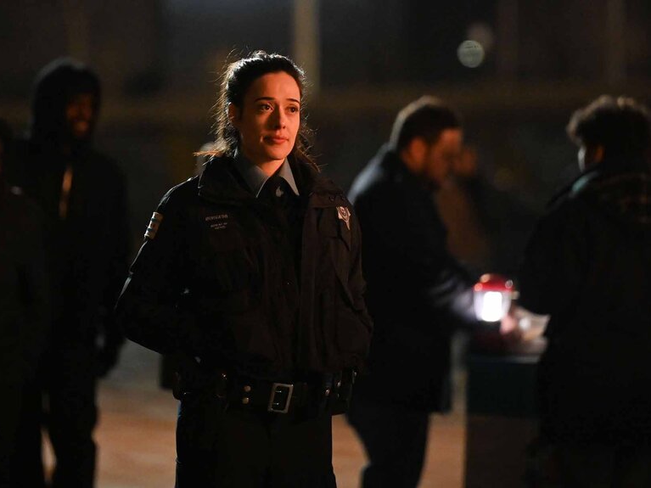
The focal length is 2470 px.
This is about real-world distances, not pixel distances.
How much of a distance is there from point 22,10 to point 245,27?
4.75 m

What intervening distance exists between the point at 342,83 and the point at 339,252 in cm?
3633

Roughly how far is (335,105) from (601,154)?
3164 cm

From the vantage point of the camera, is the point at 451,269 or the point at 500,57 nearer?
the point at 451,269

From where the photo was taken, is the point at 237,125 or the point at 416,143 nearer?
the point at 237,125

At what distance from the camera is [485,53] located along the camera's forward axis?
132 feet

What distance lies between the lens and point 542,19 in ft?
131

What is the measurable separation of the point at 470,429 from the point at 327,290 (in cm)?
425

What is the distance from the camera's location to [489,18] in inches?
1591

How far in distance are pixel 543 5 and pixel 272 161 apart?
34082mm

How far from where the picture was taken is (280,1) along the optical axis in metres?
43.3

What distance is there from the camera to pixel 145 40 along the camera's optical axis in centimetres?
4531

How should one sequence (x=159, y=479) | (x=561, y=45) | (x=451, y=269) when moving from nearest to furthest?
1. (x=451, y=269)
2. (x=159, y=479)
3. (x=561, y=45)

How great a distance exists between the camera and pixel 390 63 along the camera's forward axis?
139 ft

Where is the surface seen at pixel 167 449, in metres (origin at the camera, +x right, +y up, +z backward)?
(-0.92, -1.20, -14.45)

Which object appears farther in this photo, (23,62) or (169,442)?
(23,62)

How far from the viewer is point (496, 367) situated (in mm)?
10525

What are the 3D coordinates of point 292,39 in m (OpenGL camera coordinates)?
(-0.58, 3.56, -43.00)

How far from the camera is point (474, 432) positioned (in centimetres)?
1060

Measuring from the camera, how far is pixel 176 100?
1653 inches

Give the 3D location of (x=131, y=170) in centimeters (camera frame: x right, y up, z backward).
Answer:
(-340, 130, -4340)

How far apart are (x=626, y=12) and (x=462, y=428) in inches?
921

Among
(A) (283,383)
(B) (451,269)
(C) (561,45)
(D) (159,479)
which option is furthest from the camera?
(C) (561,45)
